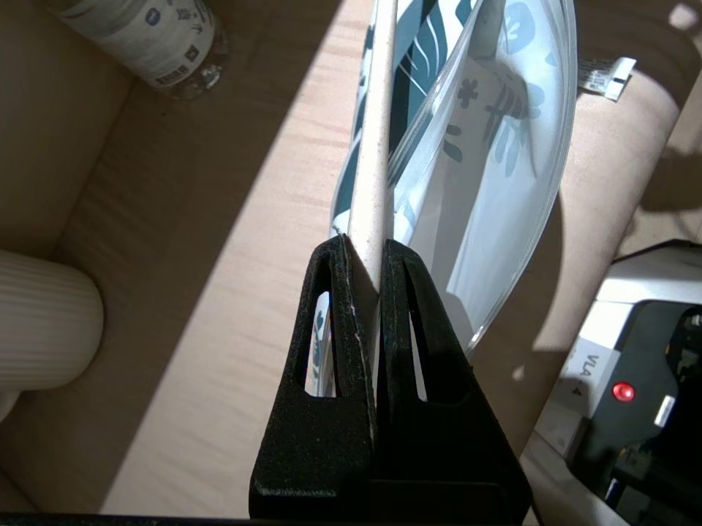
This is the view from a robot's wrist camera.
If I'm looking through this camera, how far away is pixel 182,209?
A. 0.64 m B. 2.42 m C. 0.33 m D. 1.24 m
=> C
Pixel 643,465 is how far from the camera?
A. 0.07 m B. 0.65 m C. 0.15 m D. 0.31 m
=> B
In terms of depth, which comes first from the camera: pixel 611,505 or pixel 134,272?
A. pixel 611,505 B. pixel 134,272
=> B
